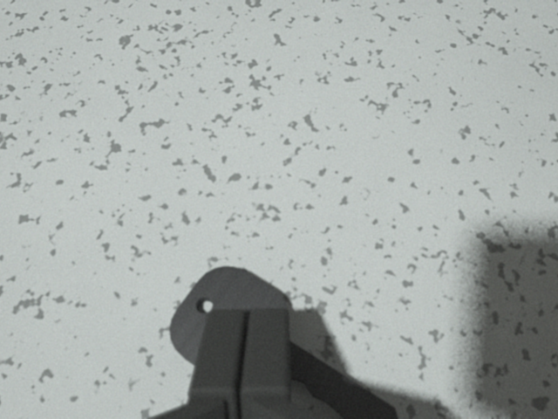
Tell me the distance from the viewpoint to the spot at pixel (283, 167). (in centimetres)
around 14.9 cm
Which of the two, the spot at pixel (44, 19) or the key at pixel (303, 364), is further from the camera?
the spot at pixel (44, 19)
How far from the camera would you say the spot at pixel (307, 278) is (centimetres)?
around 13.4 cm
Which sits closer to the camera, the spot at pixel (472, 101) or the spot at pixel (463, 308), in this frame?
the spot at pixel (463, 308)
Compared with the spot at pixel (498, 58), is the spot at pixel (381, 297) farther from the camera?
no
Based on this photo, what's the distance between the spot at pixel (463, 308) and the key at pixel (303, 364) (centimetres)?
around 4.2 cm
